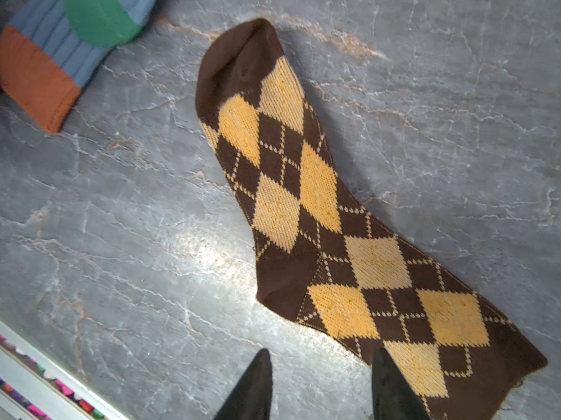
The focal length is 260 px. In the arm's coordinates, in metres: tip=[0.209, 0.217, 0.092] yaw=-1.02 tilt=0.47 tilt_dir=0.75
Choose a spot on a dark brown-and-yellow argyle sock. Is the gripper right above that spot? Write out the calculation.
Dark brown-and-yellow argyle sock: pixel (345, 278)
Going straight down, the gripper lands at: (333, 299)
Gap right in the image ≈ 0.008 m
Gap up in the image ≈ 0.013 m
Image right, in the arm's axes = (cos(yaw), sin(yaw)) = (cos(-1.02), sin(-1.02)) = (0.523, -0.852)
Image up, in the arm's axes = (-sin(yaw), cos(yaw)) = (0.852, 0.523)
Move = gap right × image right + gap up × image up = 0.008 × (0.523, -0.852) + 0.013 × (0.852, 0.523) = (0.015, 0.000) m
New position = tip + move = (0.209, 0.217) + (0.015, 0.000) = (0.224, 0.217) m
Length of the move = √(0.015² + 0.000²) = 0.015 m
Lined up (within 0.02 m)? 0.015 < 0.02, so yes
